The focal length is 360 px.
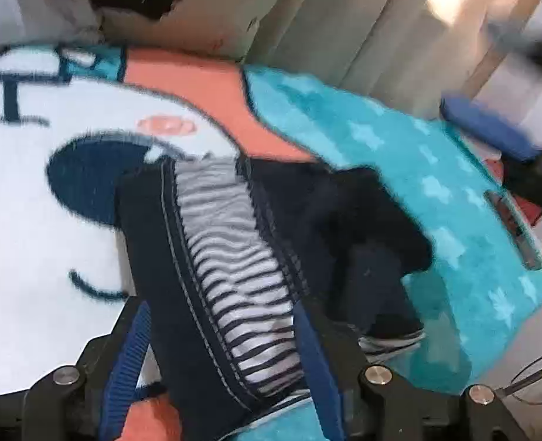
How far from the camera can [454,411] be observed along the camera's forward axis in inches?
2.71

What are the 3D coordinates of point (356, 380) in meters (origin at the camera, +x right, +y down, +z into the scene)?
(0.021, 0.037, 0.077)

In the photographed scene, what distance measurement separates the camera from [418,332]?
0.663ft

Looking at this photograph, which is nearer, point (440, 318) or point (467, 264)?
point (440, 318)

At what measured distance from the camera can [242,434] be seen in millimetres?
149

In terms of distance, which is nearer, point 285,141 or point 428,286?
point 428,286

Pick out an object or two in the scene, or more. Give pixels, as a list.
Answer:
- pants [254, 263]

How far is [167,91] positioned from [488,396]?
310mm

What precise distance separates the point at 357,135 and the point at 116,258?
1.064 feet

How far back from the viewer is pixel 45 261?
0.155m

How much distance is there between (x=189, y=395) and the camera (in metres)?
0.130

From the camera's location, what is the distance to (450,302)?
29.0 cm

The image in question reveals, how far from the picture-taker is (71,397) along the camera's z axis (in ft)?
0.209

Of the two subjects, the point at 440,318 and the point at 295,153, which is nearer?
the point at 440,318

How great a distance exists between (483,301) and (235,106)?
1.045 ft

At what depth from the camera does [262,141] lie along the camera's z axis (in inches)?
12.37

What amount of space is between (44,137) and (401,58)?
0.536m

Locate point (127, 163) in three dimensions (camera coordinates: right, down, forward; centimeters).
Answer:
(-9.5, -3.8, 22.5)
